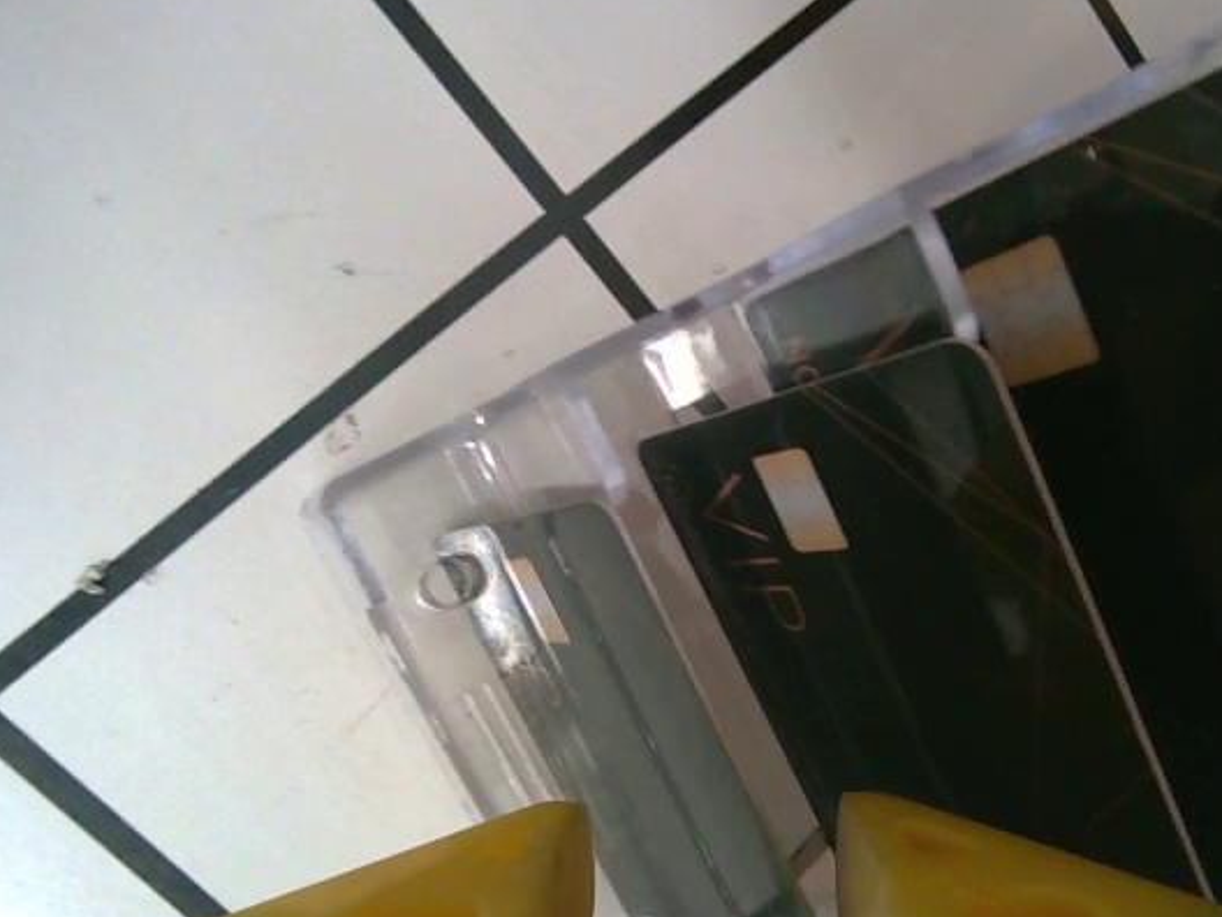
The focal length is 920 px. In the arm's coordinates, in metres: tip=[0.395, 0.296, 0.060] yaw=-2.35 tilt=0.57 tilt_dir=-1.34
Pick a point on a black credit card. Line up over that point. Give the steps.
Black credit card: pixel (862, 515)
Spot straight below the gripper: (612, 741)
Gap right in the picture ≈ 0.010 m
Gap up in the picture ≈ 0.032 m
Picture right, in the arm's axes = (cos(yaw), sin(yaw)) = (cos(-2.35), sin(-2.35)) = (-0.703, -0.711)
Picture up, in the arm's axes = (-sin(yaw), cos(yaw)) = (0.711, -0.703)
Move = gap right * picture right + gap up * picture up = 0.010 * (-0.703, -0.711) + 0.032 * (0.711, -0.703) = (0.016, -0.030) m
New position = tip + move = (0.395, 0.296) + (0.016, -0.030) = (0.411, 0.266) m
Length of the move = sqrt(0.016^2 + (-0.030)^2) = 0.034 m
Already lined up (within 0.02 m)? 0.034 >= 0.02, so no
